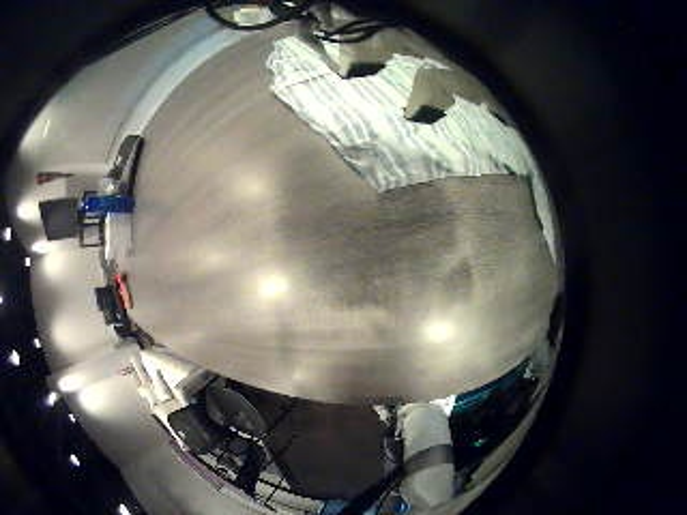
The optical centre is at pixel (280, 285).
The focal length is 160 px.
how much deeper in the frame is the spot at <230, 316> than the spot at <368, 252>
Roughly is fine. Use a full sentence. The extra depth of the spot at <230, 316> over the spot at <368, 252> is 11 cm.
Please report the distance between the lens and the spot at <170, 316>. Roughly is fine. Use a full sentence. The camera's distance to the spot at <170, 316> comes out to 40 cm.
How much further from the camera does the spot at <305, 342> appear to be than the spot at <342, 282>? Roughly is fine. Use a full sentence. The depth gap between the spot at <342, 282> and the farther spot at <305, 342> is 3 cm.
